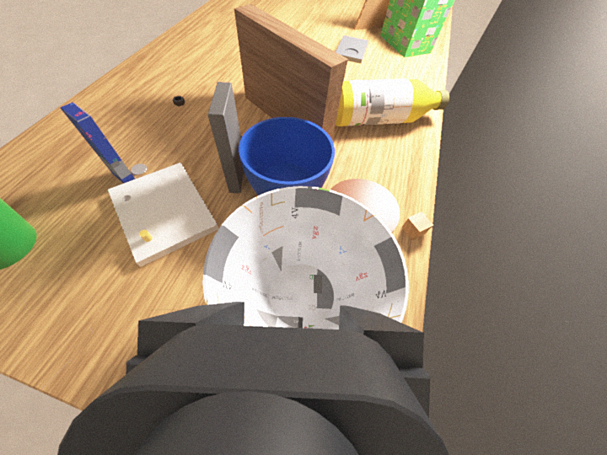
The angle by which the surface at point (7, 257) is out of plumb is 7 degrees.
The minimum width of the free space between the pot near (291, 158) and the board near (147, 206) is 2.3 inches.
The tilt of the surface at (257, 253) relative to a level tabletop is 59 degrees.
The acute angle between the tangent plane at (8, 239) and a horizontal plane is 83 degrees.
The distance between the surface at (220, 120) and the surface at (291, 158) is 5.4 inches.
